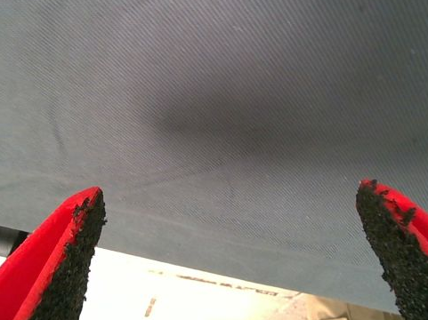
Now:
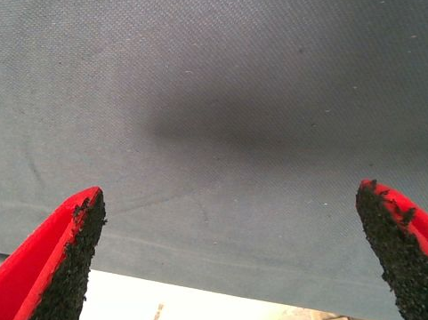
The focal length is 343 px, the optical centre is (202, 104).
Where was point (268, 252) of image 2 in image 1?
[291, 235]
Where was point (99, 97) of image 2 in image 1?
[137, 55]
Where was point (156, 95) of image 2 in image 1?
[199, 55]
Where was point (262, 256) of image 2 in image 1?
[284, 239]
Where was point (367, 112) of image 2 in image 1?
[420, 80]
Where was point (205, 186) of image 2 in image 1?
[236, 159]
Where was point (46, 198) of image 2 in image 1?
[67, 169]
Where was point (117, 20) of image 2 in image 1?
out of view
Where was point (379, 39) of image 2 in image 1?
out of view
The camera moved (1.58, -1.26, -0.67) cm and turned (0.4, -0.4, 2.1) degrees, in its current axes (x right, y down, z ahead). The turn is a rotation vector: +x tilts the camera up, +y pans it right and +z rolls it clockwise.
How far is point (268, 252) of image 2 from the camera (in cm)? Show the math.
In image 1: (291, 235)
Lens distortion: small
Without the rotation = (291, 235) rotated by (-0.4, 0.4, -2.1) degrees = (299, 235)
Shift in x = 299 − 268 = 31 px
Pixels from centre = 299 − 202 = 97 px
Depth = (focal length × move right − pixels from centre × move ahead) ÷ shift = (343 × 1.58 − 97 × (-0.67)) ÷ 31 = (541.94 − (-64.99)) ÷ 31 = 606.93 ÷ 31 = 19.6 cm
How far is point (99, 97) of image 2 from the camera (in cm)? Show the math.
In image 1: (137, 55)
Lens distortion: small
Without the rotation = (137, 55) rotated by (-0.4, 0.4, -2.1) degrees = (138, 60)
Shift in x = 138 − 99 = 39 px
Pixels from centre = 138 − 202 = -64 px
Depth = (focal length × move right − pixels from centre × move ahead) ÷ shift = (343 × 1.58 − (-64) × (-0.67)) ÷ 39 = (541.94 − 42.88) ÷ 39 = 499.06 ÷ 39 = 12.8 cm
